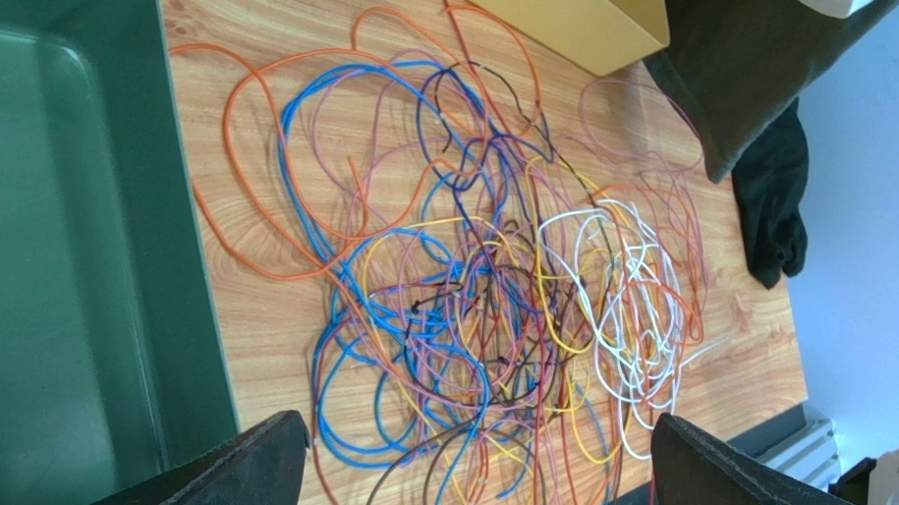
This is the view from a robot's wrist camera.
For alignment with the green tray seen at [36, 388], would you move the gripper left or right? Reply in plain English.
Aligning the TCP with the green tray seen at [36, 388] requires a shift to the left.

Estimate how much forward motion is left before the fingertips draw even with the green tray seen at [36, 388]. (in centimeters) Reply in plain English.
For the fingertips to be even with the green tray seen at [36, 388], the arm must advance 4.3 cm.

